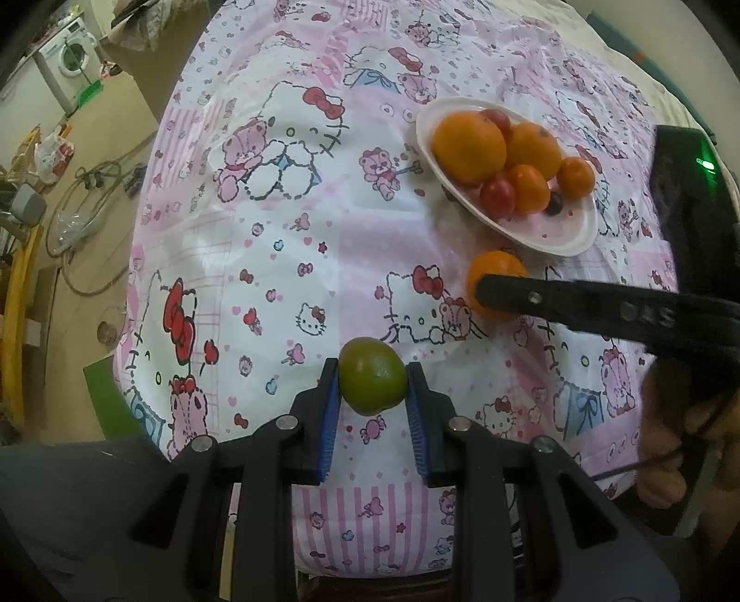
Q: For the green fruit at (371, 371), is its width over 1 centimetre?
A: Yes.
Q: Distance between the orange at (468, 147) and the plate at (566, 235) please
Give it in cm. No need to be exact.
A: 12 centimetres.
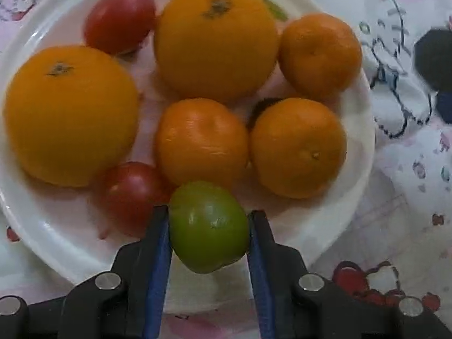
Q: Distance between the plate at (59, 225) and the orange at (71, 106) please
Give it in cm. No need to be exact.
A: 5 centimetres.
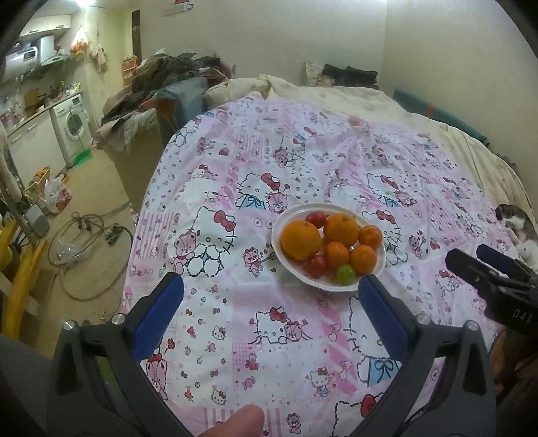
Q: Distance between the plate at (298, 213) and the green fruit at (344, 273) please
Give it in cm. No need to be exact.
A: 15 centimetres.
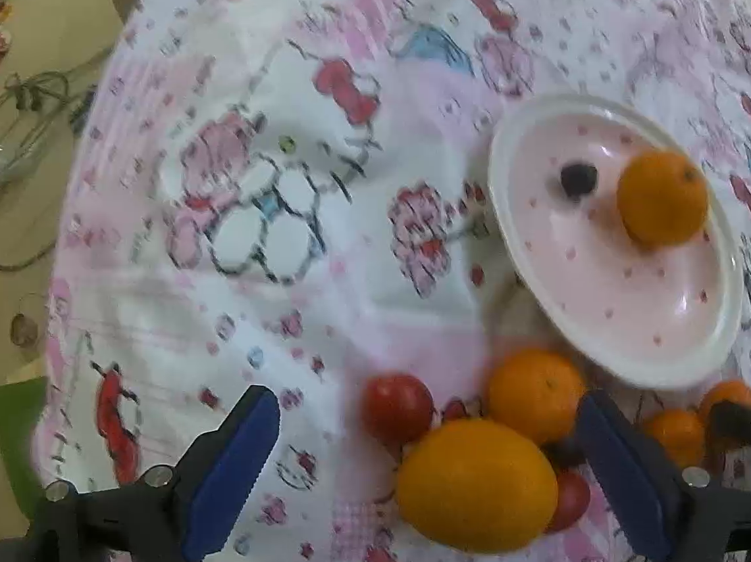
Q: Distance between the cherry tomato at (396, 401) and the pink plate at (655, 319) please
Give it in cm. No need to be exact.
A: 17 centimetres.
